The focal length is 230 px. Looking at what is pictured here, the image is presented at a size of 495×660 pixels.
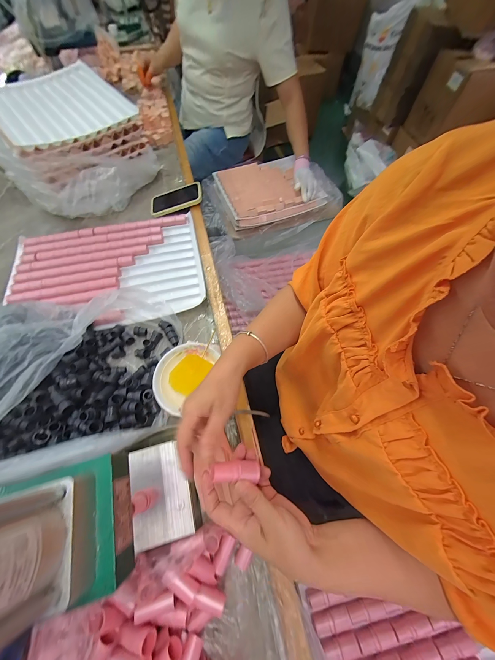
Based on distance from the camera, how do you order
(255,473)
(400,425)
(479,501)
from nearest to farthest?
(479,501)
(400,425)
(255,473)

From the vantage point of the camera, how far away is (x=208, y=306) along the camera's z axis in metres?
0.533

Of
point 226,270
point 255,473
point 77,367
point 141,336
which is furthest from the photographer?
point 226,270

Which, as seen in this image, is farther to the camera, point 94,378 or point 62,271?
point 62,271

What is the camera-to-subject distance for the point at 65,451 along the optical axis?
33.2 cm

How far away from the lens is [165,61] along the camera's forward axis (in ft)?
3.135

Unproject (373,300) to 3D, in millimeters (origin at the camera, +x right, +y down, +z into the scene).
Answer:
(120, -28, 218)

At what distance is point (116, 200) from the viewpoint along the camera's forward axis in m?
0.647

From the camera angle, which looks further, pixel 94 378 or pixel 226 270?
pixel 226 270

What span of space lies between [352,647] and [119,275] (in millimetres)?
793

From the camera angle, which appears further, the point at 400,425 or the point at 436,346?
the point at 400,425

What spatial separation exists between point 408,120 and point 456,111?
0.247m

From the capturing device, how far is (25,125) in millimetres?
573

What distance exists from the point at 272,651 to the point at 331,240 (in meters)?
0.537

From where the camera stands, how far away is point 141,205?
677 mm

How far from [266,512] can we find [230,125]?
1332 mm

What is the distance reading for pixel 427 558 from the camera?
20.3 cm

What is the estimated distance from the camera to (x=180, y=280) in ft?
1.804

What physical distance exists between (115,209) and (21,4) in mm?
673

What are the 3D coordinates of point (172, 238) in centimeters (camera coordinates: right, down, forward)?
(-20.1, -24.4, 61.5)

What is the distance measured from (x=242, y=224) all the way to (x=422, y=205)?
2.631 ft

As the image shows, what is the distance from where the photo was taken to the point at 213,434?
10.23 inches

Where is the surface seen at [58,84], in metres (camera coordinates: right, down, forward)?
(-0.557, -0.722, 0.679)
